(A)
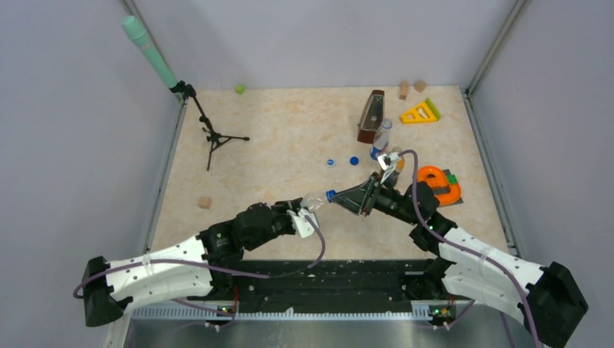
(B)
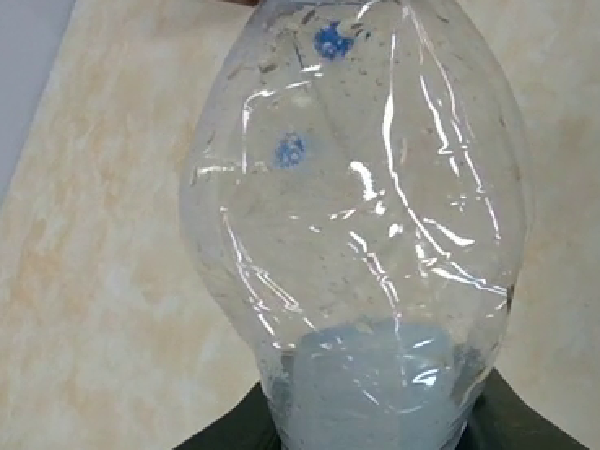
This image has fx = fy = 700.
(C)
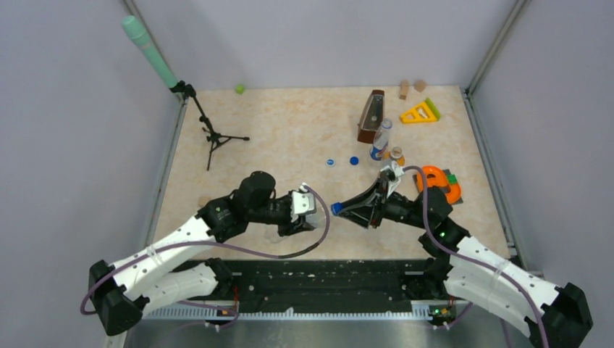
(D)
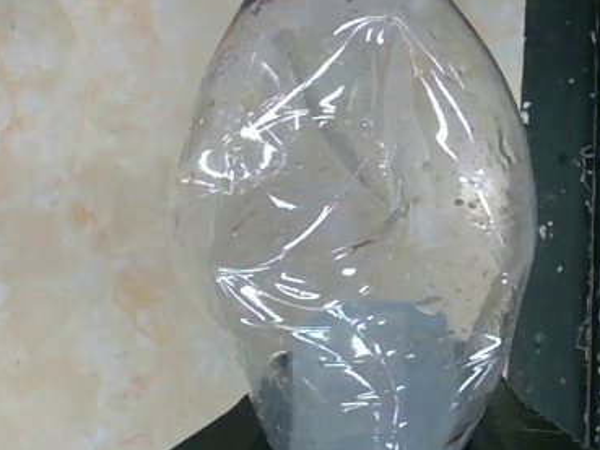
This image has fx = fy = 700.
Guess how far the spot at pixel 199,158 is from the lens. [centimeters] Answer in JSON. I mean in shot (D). {"answer_cm": 9.7}
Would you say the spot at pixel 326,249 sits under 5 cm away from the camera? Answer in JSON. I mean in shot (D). {"answer": false}
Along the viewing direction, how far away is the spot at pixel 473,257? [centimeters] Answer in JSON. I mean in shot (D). {"answer_cm": 8.9}
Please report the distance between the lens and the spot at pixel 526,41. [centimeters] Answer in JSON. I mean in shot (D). {"answer_cm": 34.7}
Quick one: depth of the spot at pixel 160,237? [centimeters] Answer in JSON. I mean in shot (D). {"answer_cm": 34.6}
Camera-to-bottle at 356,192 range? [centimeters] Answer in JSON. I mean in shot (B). {"answer_cm": 9.1}
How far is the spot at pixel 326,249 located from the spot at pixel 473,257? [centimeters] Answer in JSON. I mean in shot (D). {"answer_cm": 1.9}
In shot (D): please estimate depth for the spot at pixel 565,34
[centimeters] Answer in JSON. {"answer_cm": 34.5}
